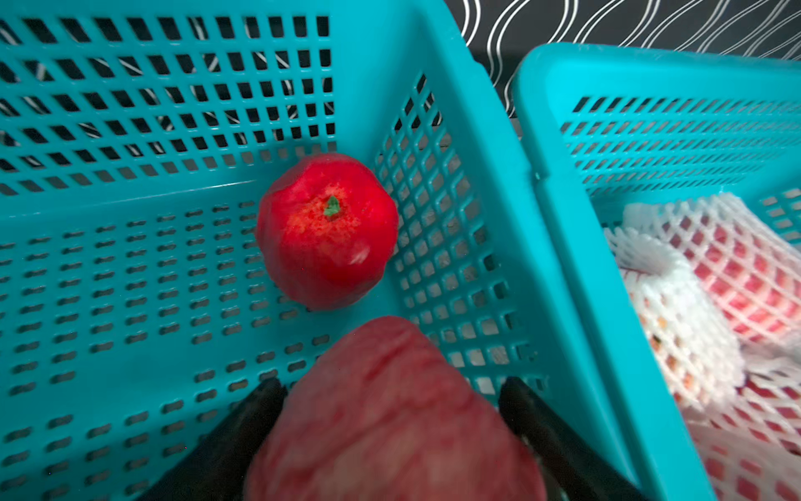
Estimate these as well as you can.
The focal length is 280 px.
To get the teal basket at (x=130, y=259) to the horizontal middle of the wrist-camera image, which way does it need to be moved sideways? right
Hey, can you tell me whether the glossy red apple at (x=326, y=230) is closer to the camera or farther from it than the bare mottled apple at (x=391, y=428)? farther
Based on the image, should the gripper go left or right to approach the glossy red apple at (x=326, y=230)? left
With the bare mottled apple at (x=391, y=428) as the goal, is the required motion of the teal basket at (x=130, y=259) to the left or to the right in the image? right
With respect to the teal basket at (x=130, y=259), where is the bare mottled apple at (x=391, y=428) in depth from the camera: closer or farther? closer
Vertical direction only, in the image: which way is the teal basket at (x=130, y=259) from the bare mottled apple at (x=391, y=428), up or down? up
